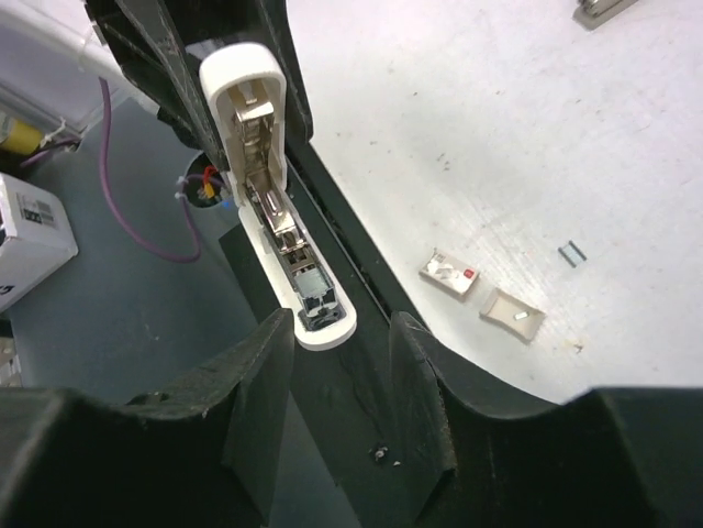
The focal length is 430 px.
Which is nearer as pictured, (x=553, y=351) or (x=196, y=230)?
(x=553, y=351)

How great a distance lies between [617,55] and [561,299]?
27.4 centimetres

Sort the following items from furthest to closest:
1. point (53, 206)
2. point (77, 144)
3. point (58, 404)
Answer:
point (77, 144) → point (53, 206) → point (58, 404)

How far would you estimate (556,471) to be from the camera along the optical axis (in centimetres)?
4.1

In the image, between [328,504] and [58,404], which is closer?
[58,404]

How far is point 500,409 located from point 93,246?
721 mm

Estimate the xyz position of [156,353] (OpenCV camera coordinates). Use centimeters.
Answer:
(-25.0, 11.8, 55.9)

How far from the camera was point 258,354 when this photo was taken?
9.7 centimetres

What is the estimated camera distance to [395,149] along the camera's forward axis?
52.0 cm

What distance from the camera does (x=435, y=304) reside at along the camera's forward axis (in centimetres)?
45.1

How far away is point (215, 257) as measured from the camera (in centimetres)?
56.8

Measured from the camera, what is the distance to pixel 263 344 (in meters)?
0.10

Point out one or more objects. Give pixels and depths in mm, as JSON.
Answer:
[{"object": "staples", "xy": [569, 252], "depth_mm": 420}, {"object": "stapler", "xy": [267, 176], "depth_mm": 192}]

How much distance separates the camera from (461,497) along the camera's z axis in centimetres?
6.6

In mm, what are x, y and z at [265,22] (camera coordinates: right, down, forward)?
(-30, -87, 156)

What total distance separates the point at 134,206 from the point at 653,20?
2.289 ft

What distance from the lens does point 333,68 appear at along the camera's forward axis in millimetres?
589

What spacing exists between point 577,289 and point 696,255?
103 mm
